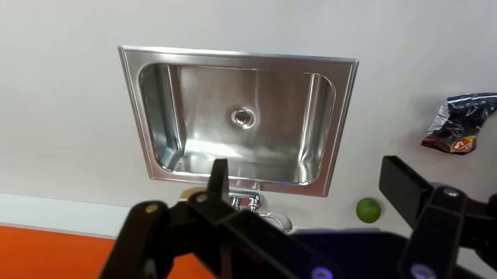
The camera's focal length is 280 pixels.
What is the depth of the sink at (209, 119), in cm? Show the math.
True size ~ 47.9 cm
Opposite edges: (134, 115), (342, 127)
Size in pixels = sqrt((342 - 134)**2 + (127 - 115)**2) = 208 px
Depth = focal length * true size / size in pixels = 280 * 47.9 / 208 = 64.5 cm
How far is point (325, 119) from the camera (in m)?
0.641
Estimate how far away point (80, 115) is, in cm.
69.5
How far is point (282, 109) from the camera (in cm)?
72.3
